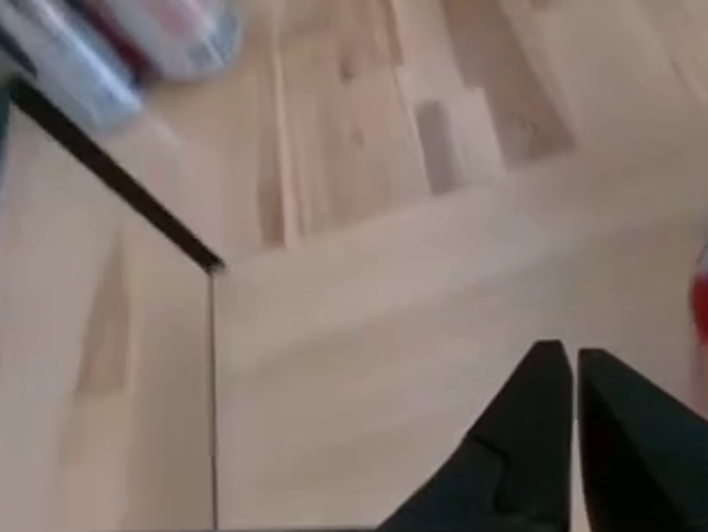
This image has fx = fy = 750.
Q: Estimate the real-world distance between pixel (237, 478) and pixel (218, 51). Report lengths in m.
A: 0.306
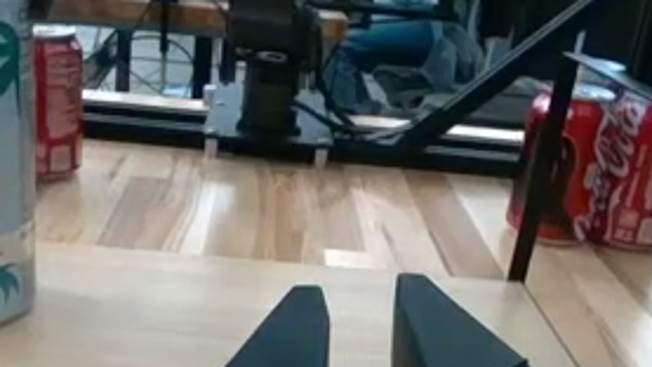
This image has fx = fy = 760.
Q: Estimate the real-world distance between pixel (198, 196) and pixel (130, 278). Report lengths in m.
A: 0.245
